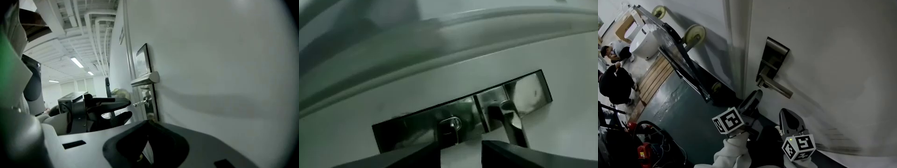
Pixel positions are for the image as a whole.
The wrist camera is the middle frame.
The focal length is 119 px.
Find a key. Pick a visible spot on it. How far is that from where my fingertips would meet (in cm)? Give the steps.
Where the fingertips would meet: at (468, 138), depth ≈ 11.0 cm
Key: at (449, 129), depth ≈ 17.0 cm
Forward = object depth - fingertip depth = 17.0 - 11.0 = 6.0 cm
Right of the fingertips ≈ -2.4 cm
Down from the fingertips ≈ 1.5 cm
Distance = √(forward² + right² + down²) = √(6.0² + (-2.4)² + 1.5²) = 6.6 cm
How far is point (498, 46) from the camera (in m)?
0.222
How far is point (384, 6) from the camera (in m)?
0.247
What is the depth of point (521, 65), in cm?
21.1
